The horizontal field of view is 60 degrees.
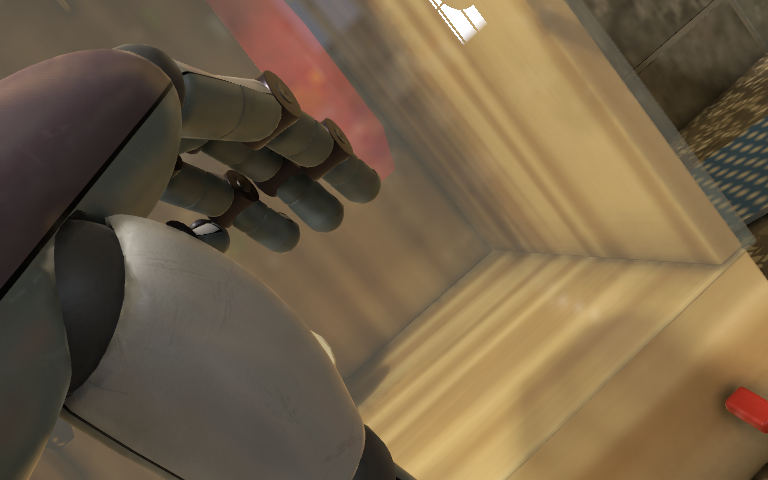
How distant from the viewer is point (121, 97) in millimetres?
102

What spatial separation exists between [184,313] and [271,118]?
0.10 m

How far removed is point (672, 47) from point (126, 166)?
825mm

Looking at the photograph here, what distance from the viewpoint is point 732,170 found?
58.8 centimetres

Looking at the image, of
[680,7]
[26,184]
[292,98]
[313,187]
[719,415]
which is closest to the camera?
[26,184]

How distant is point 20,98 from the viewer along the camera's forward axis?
90 mm

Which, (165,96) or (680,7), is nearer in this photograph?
(165,96)

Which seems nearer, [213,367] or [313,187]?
[213,367]

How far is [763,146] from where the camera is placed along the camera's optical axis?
1.921ft

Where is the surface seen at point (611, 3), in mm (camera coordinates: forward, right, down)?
(776, 267, -278)

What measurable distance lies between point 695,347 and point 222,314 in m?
0.27

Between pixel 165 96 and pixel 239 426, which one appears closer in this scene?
pixel 239 426

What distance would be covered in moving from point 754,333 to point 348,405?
0.26 metres

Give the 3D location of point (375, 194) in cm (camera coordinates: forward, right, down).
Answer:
(22.2, -0.3, -1.5)

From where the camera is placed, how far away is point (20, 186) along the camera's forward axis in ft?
0.25

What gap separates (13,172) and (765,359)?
1.045ft

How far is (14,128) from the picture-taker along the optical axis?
0.08 metres

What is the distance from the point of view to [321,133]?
19.4cm

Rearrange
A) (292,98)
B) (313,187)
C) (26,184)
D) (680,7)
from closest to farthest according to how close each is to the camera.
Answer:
(26,184) → (292,98) → (313,187) → (680,7)

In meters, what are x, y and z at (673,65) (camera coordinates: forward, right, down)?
(0.793, 0.347, -0.209)

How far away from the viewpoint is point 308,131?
18.9 centimetres

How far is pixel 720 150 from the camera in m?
0.64
